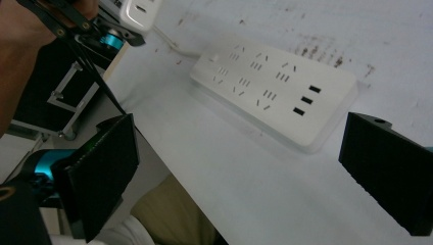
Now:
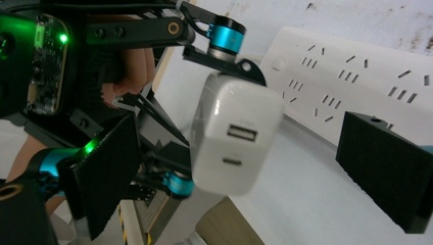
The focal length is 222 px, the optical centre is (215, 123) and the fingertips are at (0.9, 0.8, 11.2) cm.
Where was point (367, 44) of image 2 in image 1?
[271, 47]
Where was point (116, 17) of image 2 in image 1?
out of view
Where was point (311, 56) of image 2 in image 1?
[236, 52]
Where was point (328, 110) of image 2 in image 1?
[241, 87]
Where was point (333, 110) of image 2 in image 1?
[244, 87]
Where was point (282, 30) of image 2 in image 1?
[219, 35]
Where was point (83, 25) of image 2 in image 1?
out of view
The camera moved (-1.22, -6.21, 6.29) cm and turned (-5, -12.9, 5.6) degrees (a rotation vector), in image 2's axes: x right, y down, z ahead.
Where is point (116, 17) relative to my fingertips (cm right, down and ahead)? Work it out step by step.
Match in image 1: out of view, so can't triangulate
Depth by eye ≈ 10.4 cm
Right of the camera = (x - centre x) × depth / focal length = (116 - 215) × 10.4 / 222 = -4.6 cm
Down from the camera = (y - centre y) × depth / focal length = (17 - 123) × 10.4 / 222 = -5.0 cm
Offset = (right, down, depth) - fingertips = (-4.6, -5.0, 10.4) - (0.9, 0.8, 11.2) = (-5.5, -5.8, -0.8) cm
Between the fingers? no
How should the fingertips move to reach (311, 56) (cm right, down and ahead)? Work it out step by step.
Match in image 1: (236, 52)
Lens distortion: small
Without the rotation = (236, 52) rotated by (5, 12.9, -5.6) degrees = (281, 22)
Parallax in y = 22 - 56 = -34 px
Pixels from centre = 22 - 123 = -101 px
Depth = (focal length × move down - pixels from centre × move ahead) / parallax = (222 × (-6.21) - (-101) × 6.29) / (-34) = (-1378.62 - (-635.29)) / (-34) = -743.33 / (-34) = 21.9 cm
Right of the camera = (x - centre x) × depth / focal length = (311 - 215) × 21.9 / 222 = 9.5 cm
Down from the camera = (y - centre y) × depth / focal length = (56 - 123) × 21.9 / 222 = -6.6 cm
Offset = (right, down, depth) - fingertips = (9.5, -6.6, 21.9) - (0.9, 0.8, 11.2) = (8.6, -7.4, 10.7) cm
Between the fingers? no
